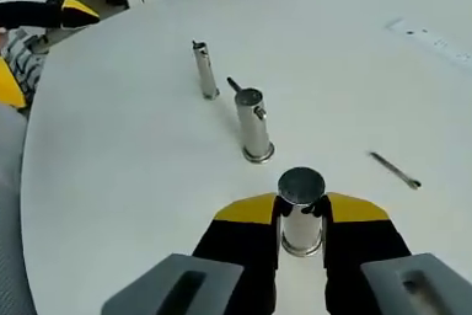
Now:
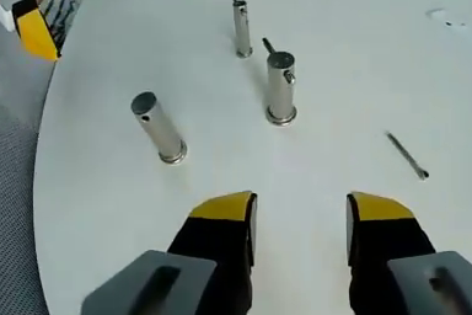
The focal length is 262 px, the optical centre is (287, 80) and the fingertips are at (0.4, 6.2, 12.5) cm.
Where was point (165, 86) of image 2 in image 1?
[138, 136]
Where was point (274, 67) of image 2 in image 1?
[243, 104]
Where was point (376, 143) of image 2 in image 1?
[361, 164]
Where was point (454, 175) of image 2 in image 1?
[444, 178]
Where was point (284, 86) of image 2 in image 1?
[257, 123]
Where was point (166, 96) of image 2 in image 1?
[140, 146]
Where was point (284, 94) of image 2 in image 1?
[258, 131]
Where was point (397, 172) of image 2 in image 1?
[386, 187]
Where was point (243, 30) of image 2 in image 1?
[207, 72]
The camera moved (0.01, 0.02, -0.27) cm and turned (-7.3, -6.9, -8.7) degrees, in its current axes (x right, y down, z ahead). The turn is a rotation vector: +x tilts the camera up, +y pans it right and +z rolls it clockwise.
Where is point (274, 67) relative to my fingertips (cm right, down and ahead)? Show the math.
Match in image 1: (243, 104)
Lens distortion: small
Corrected for the turn = (243, 104) rotated by (7.3, 6.9, 8.7) degrees = (274, 66)
Disparity in y = 66 − 67 = -1 px, too small to triangulate
Estimated depth ≈ 17.7 cm
Right of the camera = (x − centre x) × depth ÷ focal length = (274 − 287) × 17.7 ÷ 262 = -0.9 cm
Down from the camera = (y − centre y) × depth ÷ focal length = (67 − 80) × 17.7 ÷ 262 = -0.9 cm
From the fingertips = (right, down, depth) − fingertips = (-0.9, -0.9, 17.7) − (0.4, 6.2, 12.5) = (-1.3, -7.1, 5.2) cm
If I closed now, would that point be between the fingertips? no
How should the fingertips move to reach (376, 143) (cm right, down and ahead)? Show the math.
Match in image 1: (361, 164)
Lens distortion: small
Corrected for the turn = (361, 164) rotated by (7.3, 6.9, 8.7) degrees = (382, 144)
Disparity in x = 382 − 376 = 6 px, too small to triangulate
Estimated depth ≈ 20.8 cm
Right of the camera ≈ 7.5 cm
Down from the camera ≈ 5.3 cm
From the fingertips = (right, down, depth) − fingertips = (7.5, 5.3, 20.8) − (0.4, 6.2, 12.5) = (7.1, -0.9, 8.3) cm
If I closed now, would that point be between the fingertips? no
